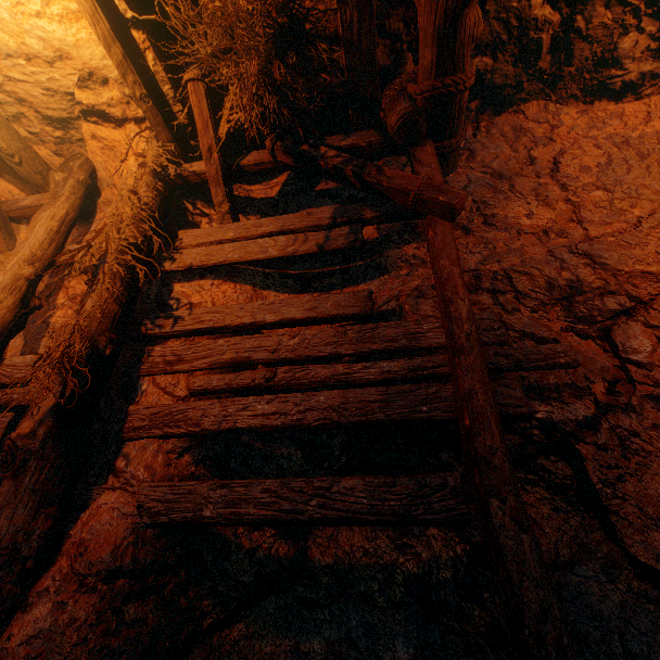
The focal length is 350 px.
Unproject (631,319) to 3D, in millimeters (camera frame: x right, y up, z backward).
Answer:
(2102, 71, -2446)

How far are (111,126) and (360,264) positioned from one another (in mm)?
3076

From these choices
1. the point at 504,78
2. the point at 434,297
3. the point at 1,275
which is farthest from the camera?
the point at 504,78

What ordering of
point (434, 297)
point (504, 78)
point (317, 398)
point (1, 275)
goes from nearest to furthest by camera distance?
point (317, 398), point (434, 297), point (1, 275), point (504, 78)

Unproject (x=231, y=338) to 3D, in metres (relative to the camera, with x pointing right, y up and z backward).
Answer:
(-0.76, -0.06, -2.67)

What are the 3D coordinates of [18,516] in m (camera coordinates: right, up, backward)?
(-1.73, -1.03, -1.92)

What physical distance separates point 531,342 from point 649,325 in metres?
0.75

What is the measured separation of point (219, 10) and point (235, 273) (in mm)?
1997

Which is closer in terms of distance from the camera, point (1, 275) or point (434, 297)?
point (434, 297)

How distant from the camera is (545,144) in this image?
11.5ft

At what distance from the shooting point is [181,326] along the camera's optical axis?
2793 millimetres

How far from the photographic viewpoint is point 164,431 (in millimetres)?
2366

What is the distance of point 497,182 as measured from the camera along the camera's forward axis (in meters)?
3.43

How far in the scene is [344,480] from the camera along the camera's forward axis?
200 cm

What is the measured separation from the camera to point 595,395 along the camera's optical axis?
7.50 ft

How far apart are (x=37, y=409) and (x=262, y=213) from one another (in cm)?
276

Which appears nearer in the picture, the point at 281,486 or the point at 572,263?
the point at 281,486

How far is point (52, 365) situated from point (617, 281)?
397 cm

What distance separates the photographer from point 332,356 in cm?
245

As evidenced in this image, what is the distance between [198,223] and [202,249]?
700 millimetres

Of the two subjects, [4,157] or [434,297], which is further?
[4,157]

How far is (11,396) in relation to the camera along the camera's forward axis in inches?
107

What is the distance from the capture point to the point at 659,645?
1559mm
